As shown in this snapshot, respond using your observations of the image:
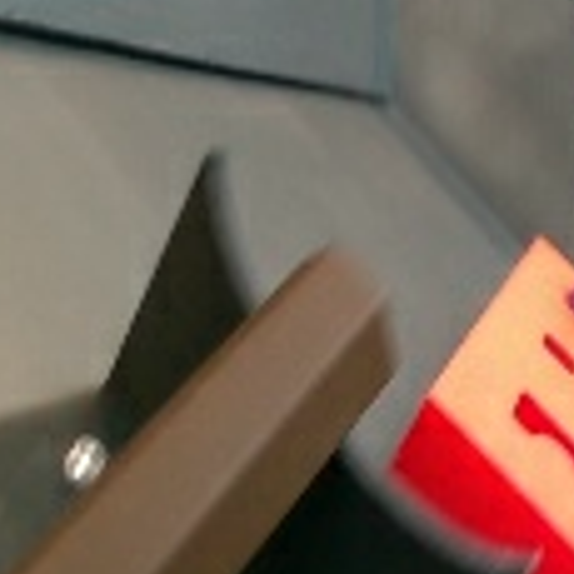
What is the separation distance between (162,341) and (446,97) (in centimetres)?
45.0

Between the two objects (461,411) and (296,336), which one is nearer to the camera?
(296,336)

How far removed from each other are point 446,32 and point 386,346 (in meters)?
0.487

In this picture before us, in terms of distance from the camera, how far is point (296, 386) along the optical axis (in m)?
0.178

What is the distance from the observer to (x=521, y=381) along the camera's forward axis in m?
0.307

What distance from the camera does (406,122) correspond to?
2.111 feet

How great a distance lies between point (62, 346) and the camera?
0.871 ft

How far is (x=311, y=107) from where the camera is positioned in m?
0.541

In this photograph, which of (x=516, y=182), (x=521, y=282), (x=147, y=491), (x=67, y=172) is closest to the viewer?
(x=147, y=491)

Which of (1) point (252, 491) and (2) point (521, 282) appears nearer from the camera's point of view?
(1) point (252, 491)

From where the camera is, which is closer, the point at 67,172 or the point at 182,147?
the point at 67,172

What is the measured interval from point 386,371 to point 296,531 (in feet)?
0.141

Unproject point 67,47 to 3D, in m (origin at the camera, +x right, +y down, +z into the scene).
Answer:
(-0.109, -0.090, 0.397)

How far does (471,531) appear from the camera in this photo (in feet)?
0.870

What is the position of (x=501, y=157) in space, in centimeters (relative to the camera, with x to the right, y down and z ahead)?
(17.3, -7.8, 60.9)

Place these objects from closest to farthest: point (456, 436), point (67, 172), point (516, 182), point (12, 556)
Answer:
point (12, 556) < point (456, 436) < point (67, 172) < point (516, 182)

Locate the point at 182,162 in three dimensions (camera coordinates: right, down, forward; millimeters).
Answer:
(-50, -46, 388)

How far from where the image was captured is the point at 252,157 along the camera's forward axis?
0.436 metres

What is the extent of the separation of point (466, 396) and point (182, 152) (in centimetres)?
18.4

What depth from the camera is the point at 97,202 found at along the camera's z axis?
0.326 m

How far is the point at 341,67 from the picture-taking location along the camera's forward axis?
1.942ft

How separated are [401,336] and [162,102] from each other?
0.509ft
